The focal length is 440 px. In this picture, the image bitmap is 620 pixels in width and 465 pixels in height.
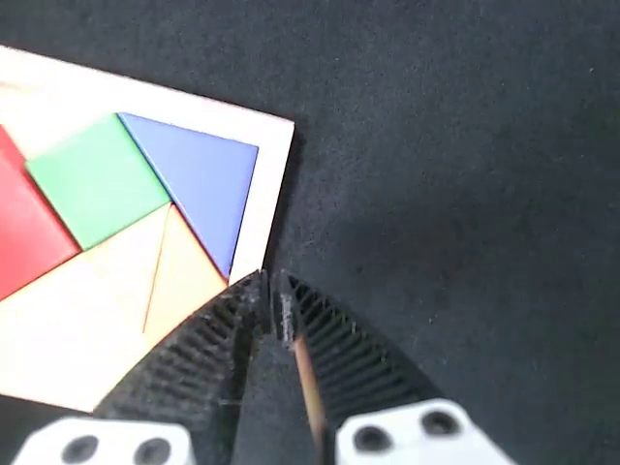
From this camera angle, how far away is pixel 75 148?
14.9cm

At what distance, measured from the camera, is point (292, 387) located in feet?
0.573

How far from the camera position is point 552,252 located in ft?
0.553

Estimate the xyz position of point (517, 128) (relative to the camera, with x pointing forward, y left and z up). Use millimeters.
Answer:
(161, -77, 35)

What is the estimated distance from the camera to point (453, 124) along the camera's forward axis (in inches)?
6.29

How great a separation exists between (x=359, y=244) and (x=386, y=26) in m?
0.078

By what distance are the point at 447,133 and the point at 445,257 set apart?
0.152 ft

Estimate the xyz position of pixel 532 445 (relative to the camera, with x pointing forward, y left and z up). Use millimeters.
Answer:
(182, -94, -91)

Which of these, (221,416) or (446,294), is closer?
(221,416)

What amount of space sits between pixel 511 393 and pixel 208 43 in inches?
6.98

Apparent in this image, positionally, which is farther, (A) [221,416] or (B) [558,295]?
(B) [558,295]

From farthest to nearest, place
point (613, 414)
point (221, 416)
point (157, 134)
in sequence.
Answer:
point (613, 414) > point (157, 134) > point (221, 416)

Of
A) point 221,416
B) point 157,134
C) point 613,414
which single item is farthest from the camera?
point 613,414

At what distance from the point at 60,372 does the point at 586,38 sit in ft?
0.731

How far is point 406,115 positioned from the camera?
15.9cm

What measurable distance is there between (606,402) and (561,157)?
0.340ft

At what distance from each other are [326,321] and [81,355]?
0.101 m

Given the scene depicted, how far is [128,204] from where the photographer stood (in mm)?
152

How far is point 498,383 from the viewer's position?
17.7 cm

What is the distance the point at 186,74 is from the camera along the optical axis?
0.509ft

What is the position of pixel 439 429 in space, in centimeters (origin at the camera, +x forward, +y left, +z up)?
(7.7, -2.4, -3.6)

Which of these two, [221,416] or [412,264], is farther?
[412,264]

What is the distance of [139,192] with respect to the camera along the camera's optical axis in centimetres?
15.2
